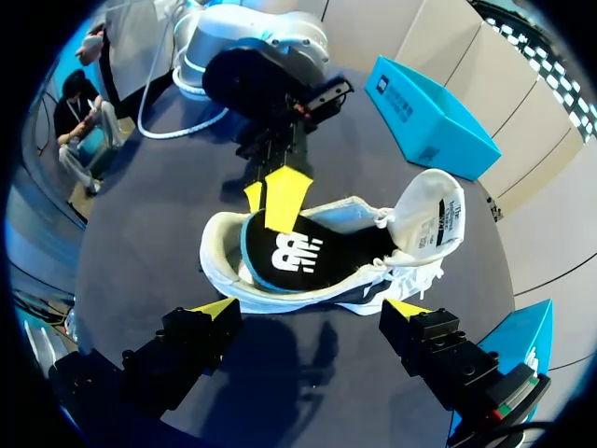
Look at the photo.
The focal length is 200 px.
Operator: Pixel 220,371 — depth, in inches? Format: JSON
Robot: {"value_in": 6.4}
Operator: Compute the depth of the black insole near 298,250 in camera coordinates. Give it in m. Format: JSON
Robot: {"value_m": 0.152}
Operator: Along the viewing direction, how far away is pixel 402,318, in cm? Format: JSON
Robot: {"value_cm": 8.2}
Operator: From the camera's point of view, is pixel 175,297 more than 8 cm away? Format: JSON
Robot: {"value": true}
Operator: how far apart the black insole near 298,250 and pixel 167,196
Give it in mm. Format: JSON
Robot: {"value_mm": 232}
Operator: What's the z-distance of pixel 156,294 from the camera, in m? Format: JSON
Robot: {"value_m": 0.178}
